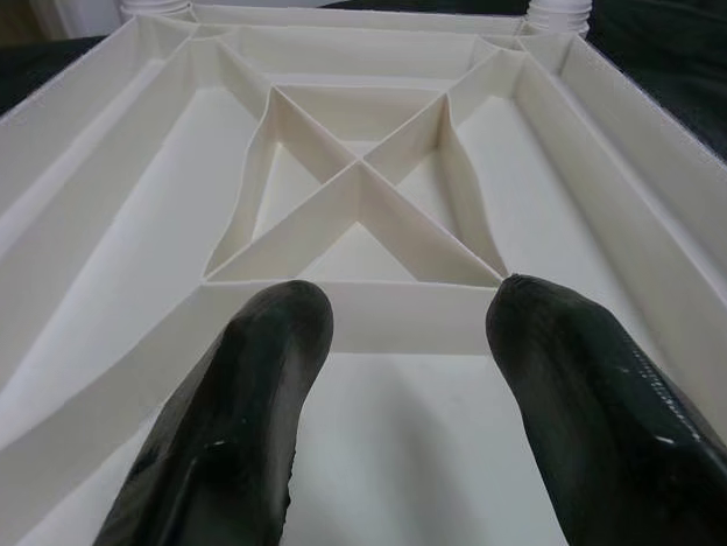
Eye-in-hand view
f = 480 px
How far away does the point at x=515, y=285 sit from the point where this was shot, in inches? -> 3.6
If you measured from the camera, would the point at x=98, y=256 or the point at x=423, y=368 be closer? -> point at x=423, y=368
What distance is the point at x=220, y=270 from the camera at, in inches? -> 6.0
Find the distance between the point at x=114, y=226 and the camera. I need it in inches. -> 7.4
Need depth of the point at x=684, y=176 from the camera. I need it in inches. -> 7.6
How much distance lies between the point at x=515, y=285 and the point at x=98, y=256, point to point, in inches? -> 6.1
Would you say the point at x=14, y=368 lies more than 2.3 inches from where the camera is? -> Yep
